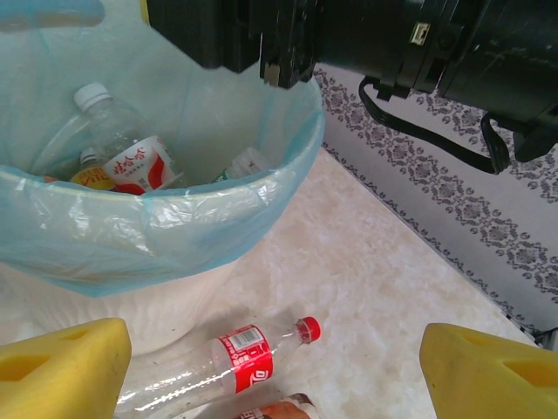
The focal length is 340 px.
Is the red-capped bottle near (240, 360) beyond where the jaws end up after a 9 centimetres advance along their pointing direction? Yes.
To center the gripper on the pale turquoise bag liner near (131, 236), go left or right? For the pale turquoise bag liner near (131, 236), it's left.
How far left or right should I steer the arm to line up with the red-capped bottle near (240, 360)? Just about 3.6 centimetres left.
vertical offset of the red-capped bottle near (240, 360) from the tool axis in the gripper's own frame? The up/down offset of the red-capped bottle near (240, 360) from the tool axis, in the tool frame, is 21.9 centimetres down.
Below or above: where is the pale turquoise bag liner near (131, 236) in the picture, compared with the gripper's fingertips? In the picture, the pale turquoise bag liner near (131, 236) is above the gripper's fingertips.
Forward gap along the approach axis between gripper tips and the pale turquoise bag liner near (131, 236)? 6.8 centimetres or so.
